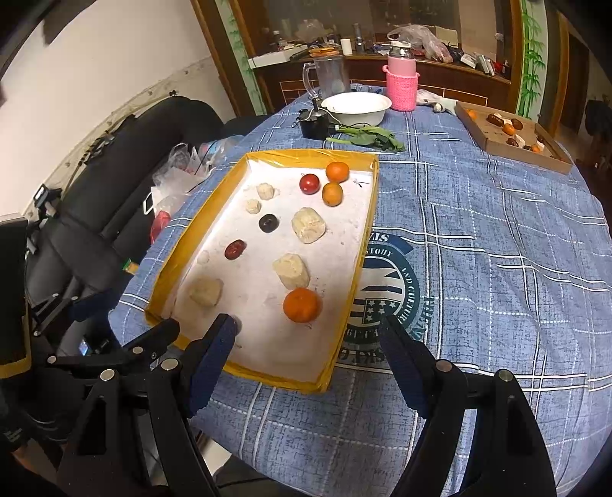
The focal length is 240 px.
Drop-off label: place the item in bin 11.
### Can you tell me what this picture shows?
A table with a blue patterned cloth holds a yellow-edged tray of small fruit-like items and pale lumps, with black robot grippers in front and kitchenware at the back.

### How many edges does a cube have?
A cube has twelve edges.

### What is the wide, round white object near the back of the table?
A white bowl.

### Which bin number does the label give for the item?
The label gives bin 11.

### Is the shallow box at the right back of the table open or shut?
Open.

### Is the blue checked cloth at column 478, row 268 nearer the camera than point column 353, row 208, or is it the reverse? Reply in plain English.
The blue checked cloth at column 478, row 268, by the look of it.

